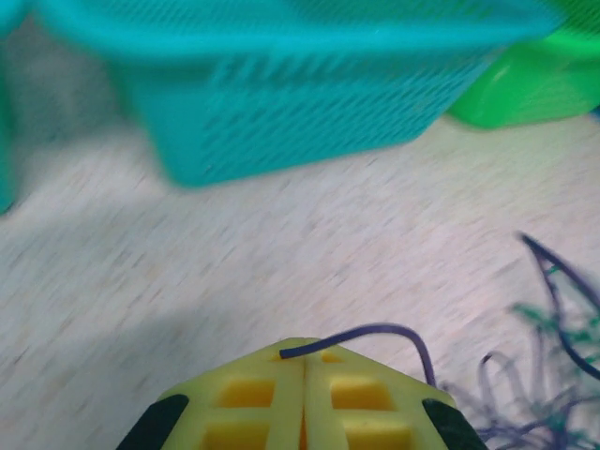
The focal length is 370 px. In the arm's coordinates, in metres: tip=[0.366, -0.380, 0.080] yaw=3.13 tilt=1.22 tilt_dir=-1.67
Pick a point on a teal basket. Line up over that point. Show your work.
Teal basket: pixel (245, 88)
Spot straight below the gripper: (266, 424)
Offset right in the image: about -0.028 m
Offset up in the image: about 0.104 m
Image right, in the arm's axes = (cos(yaw), sin(yaw)) = (cos(3.13), sin(3.13)) = (-1.000, 0.012)
Image up, in the arm's axes = (-sin(yaw), cos(yaw)) = (-0.012, -1.000)
Move = offset right * image right + offset up * image up = -0.028 * (-1.000, 0.012) + 0.104 * (-0.012, -1.000) = (0.027, -0.104) m
Goal = tip + move = (0.366, -0.380) + (0.027, -0.104) = (0.393, -0.484) m
Length of the move = sqrt(0.027^2 + (-0.104)^2) = 0.107 m
Lined up already (within 0.02 m)? 0.107 >= 0.02, so no
